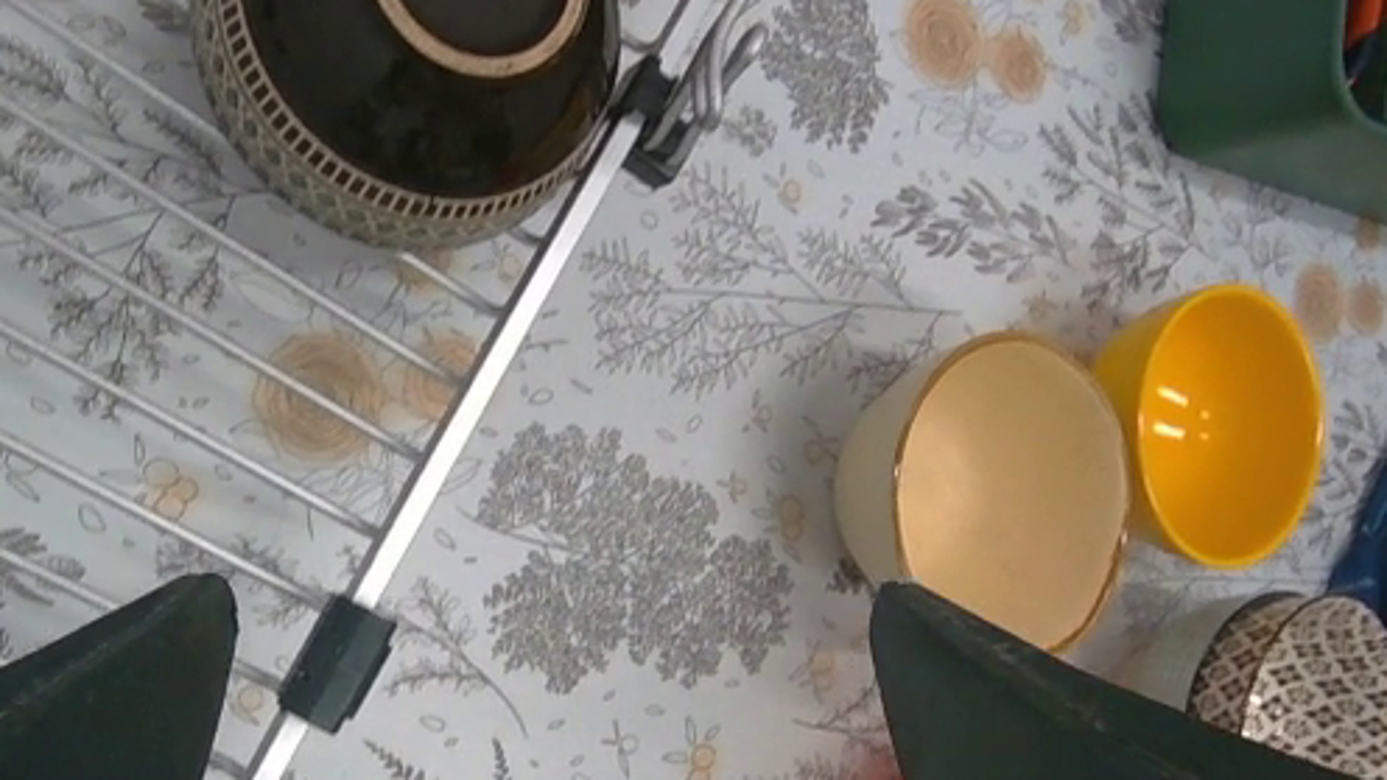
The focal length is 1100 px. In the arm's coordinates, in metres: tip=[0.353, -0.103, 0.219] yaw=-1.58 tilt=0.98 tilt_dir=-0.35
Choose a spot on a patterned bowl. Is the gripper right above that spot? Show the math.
Patterned bowl: at (404, 15)
Spot straight below the gripper: (260, 543)
Error right in the image ≈ 0.007 m
Error up in the image ≈ 0.118 m
Image right, in the arm's axes = (cos(yaw), sin(yaw)) = (cos(-1.58), sin(-1.58)) = (-0.009, -1.000)
Image up, in the arm's axes = (-sin(yaw), cos(yaw)) = (1.000, -0.009)
Move = error right × image right + error up × image up = 0.007 × (-0.009, -1.000) + 0.118 × (1.000, -0.009) = (0.118, -0.008) m
Target = tip + move = (0.353, -0.103) + (0.118, -0.008) = (0.471, -0.111) m
Distance to move = √(0.118² + (-0.008)²) = 0.118 m
Lined up (within 0.02 m)? 0.118 ≥ 0.02, so no
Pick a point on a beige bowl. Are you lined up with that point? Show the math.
Beige bowl: at (982, 476)
Spot straight below the gripper: (260, 543)
Error right in the image ≈ 0.271 m
Error up in the image ≈ 0.024 m
Image right, in the arm's axes = (cos(yaw), sin(yaw)) = (cos(-1.58), sin(-1.58)) = (-0.009, -1.000)
Image up, in the arm's axes = (-sin(yaw), cos(yaw)) = (1.000, -0.009)
Move = error right × image right + error up × image up = 0.271 × (-0.009, -1.000) + 0.024 × (1.000, -0.009) = (0.022, -0.271) m
Target = tip + move = (0.353, -0.103) + (0.022, -0.271) = (0.375, -0.374) m
Distance to move = √(0.022² + (-0.271)²) = 0.272 m
Lined up (within 0.02 m)? 0.272 ≥ 0.02, so no
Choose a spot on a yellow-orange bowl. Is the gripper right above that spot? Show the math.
Yellow-orange bowl: at (1212, 381)
Spot straight below the gripper: (260, 543)
Error right in the image ≈ 0.381 m
Error up in the image ≈ 0.066 m
Image right, in the arm's axes = (cos(yaw), sin(yaw)) = (cos(-1.58), sin(-1.58)) = (-0.009, -1.000)
Image up, in the arm's axes = (-sin(yaw), cos(yaw)) = (1.000, -0.009)
Move = error right × image right + error up × image up = 0.381 × (-0.009, -1.000) + 0.066 × (1.000, -0.009) = (0.063, -0.382) m
Target = tip + move = (0.353, -0.103) + (0.063, -0.382) = (0.416, -0.485) m
Distance to move = √(0.063² + (-0.382)²) = 0.387 m
Lined up (within 0.02 m)? 0.387 ≥ 0.02, so no
